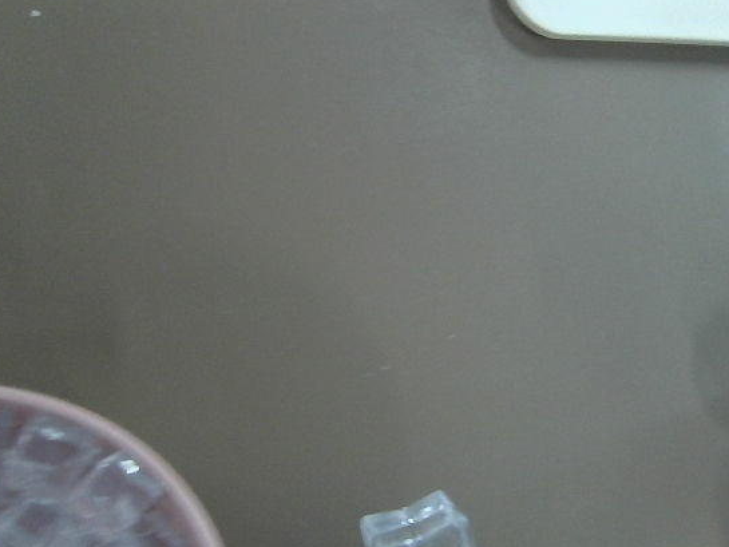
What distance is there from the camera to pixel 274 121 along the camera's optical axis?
1.110 ft

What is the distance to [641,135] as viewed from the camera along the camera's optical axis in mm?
396

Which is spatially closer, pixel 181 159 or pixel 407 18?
pixel 181 159

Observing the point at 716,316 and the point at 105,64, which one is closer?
the point at 105,64

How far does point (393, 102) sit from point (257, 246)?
0.116 metres

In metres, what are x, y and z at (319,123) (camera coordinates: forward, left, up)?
(0.344, 0.025, 0.083)

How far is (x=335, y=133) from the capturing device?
346 mm

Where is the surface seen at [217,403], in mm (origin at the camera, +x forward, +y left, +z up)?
(309, 72, -64)

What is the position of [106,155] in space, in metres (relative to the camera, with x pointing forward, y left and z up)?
(0.315, 0.128, 0.059)

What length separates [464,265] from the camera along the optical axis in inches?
13.86

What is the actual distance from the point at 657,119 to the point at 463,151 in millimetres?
143

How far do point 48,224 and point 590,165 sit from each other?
30.6cm

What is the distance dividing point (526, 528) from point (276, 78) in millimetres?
282

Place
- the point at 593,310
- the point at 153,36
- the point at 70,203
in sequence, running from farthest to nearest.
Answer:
the point at 593,310 > the point at 153,36 > the point at 70,203

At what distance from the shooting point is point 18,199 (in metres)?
0.302

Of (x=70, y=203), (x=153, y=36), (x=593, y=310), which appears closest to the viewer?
(x=70, y=203)

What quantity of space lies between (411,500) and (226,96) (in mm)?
234

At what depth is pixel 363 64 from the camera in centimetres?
35.6

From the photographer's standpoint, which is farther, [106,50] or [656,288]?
[656,288]

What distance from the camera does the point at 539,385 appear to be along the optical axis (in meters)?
0.351

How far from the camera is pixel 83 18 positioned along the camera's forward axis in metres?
0.323

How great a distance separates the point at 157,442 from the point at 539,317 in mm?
216

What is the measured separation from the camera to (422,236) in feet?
1.143
